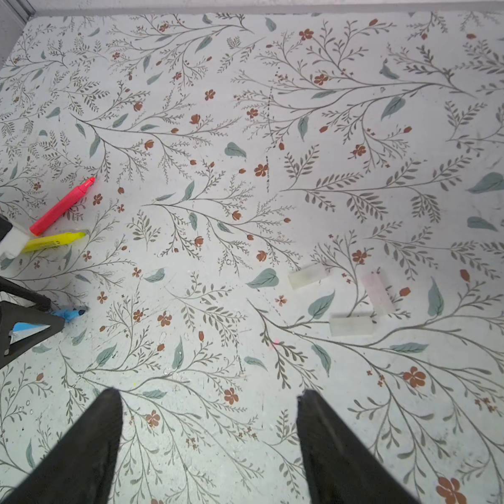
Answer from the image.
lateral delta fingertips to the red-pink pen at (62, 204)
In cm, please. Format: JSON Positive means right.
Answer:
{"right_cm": -21.0}
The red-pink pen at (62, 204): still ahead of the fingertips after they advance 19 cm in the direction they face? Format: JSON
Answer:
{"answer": true}
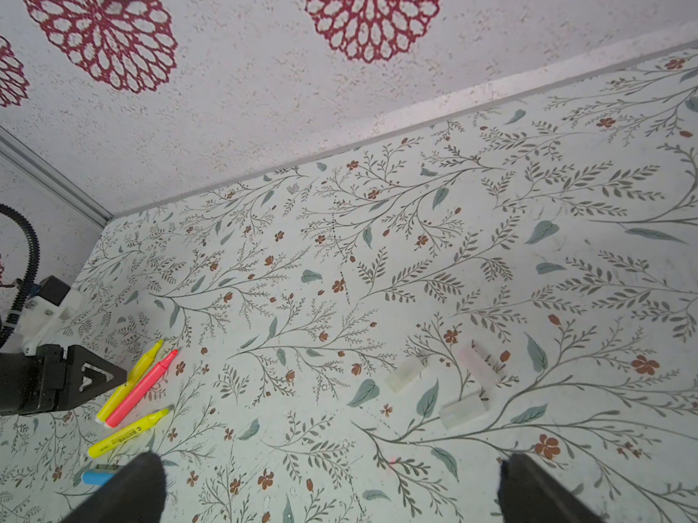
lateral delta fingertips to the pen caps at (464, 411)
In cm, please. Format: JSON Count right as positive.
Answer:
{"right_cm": 10.7}
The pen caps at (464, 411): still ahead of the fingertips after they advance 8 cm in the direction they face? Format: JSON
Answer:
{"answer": true}
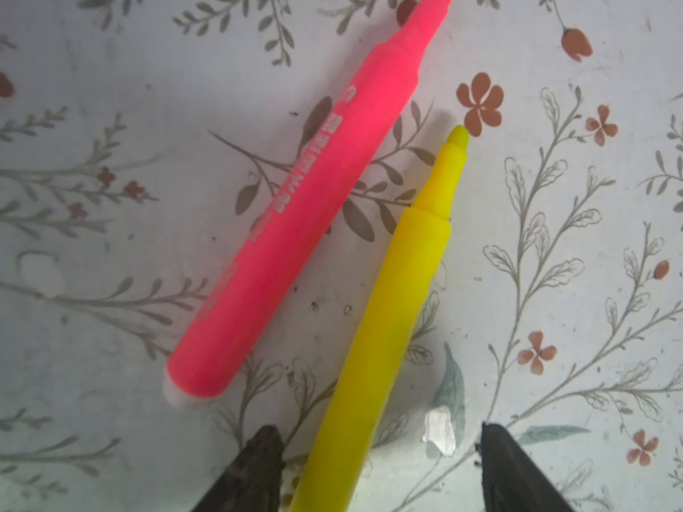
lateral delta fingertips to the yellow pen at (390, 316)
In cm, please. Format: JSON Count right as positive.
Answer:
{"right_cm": 0.2}
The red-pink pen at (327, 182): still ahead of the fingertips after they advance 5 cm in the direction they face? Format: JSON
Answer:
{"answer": false}
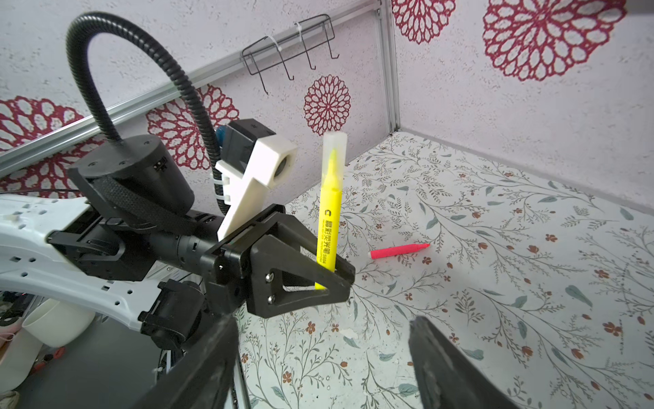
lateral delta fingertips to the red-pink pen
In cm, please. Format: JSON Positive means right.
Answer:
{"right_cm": 15.6}
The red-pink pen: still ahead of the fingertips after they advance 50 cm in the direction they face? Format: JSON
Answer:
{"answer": false}
